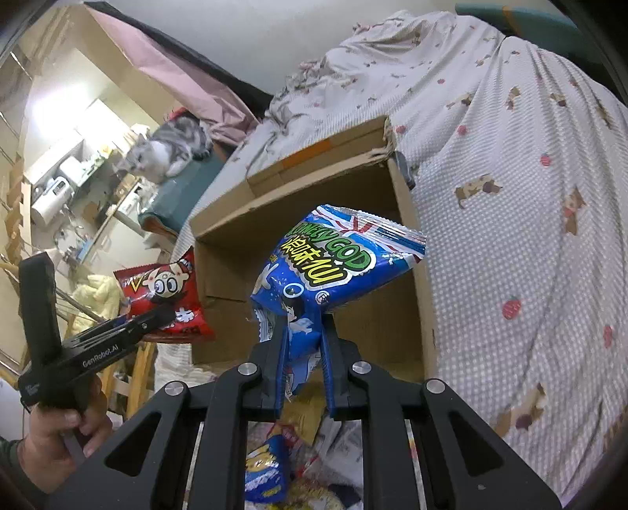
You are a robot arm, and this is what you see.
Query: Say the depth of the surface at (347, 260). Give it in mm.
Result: 118 mm.
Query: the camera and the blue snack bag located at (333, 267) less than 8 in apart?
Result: Yes.
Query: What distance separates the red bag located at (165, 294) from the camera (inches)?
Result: I'd say 8.1 in.
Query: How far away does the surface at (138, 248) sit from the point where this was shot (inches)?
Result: Somewhere near 89.8 in.
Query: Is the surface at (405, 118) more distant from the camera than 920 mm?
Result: No.
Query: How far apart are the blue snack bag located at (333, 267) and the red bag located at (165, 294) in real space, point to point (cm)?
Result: It's about 17.6 cm.
